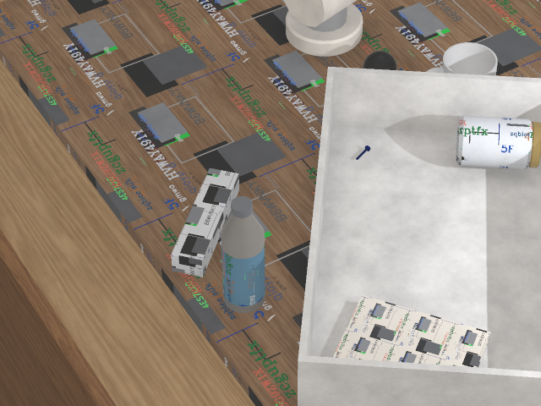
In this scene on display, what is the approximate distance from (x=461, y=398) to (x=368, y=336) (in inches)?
7.60

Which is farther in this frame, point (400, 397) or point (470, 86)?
point (470, 86)

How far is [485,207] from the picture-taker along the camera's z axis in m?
2.37

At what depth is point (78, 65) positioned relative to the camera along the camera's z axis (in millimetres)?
2617

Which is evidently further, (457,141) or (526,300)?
(457,141)

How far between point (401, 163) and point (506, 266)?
265 millimetres

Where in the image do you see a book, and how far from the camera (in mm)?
[409, 337], 2167 mm

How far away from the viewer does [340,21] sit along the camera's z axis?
261.8cm

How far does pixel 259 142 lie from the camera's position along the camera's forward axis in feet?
8.13

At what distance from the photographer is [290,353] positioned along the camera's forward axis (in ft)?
7.11

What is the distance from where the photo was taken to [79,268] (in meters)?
3.51

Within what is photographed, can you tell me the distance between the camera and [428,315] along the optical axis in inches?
86.38

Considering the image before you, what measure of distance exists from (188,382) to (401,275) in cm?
110.7

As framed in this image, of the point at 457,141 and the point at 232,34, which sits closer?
the point at 457,141

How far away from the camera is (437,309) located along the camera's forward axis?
2220 mm

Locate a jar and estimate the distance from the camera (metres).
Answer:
[498, 142], 2.371 metres

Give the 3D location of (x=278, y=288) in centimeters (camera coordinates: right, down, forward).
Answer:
(1.2, 12.7, 225.4)

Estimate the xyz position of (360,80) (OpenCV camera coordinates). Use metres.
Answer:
(0.143, -0.194, 2.426)

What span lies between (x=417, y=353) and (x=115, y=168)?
23.71 inches
